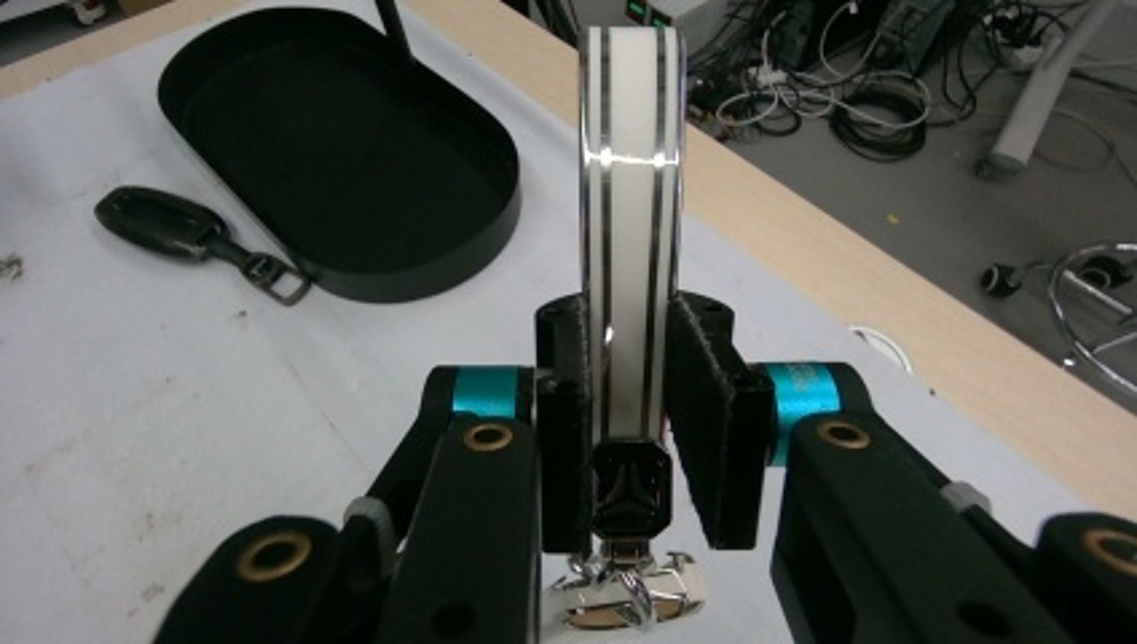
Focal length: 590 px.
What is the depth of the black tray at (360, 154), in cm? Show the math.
Actual span ≈ 15.3 cm
Edge pixels: (262, 221), (430, 71)
Span in pixels = sqrt((430 - 262)^2 + (221 - 71)^2) = 225 px
Distance from the camera = focal length * actual span / span in pixels = 590 * 15.3 / 225 = 40.1 cm
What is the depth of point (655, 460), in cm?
10.4
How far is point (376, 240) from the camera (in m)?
0.356
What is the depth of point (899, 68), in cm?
140.3
